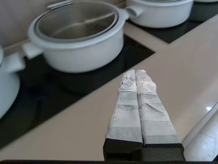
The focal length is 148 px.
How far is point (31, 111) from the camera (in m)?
0.43
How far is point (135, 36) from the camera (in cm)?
65.6
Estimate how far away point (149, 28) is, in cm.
68.8
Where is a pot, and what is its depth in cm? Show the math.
Position in the image: (83, 53)
Endpoints: (28, 36), (123, 36)
Size in the image = 123 - 28 = 95 px
Actual size: about 31.3 cm
Depth = focal length * actual size / size in the image = 148 * 31.3 / 95 = 48.8 cm
